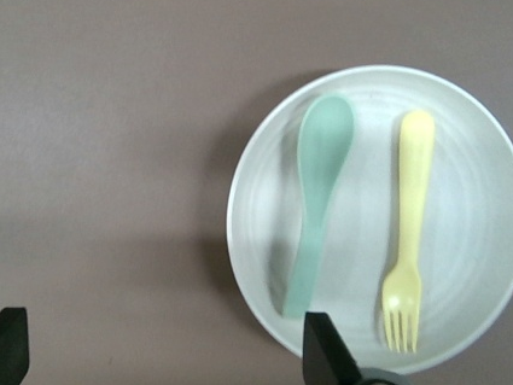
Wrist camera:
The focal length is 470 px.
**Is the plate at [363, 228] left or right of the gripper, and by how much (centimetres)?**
12.7 right

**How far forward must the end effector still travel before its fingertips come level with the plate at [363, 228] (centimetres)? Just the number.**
16.1

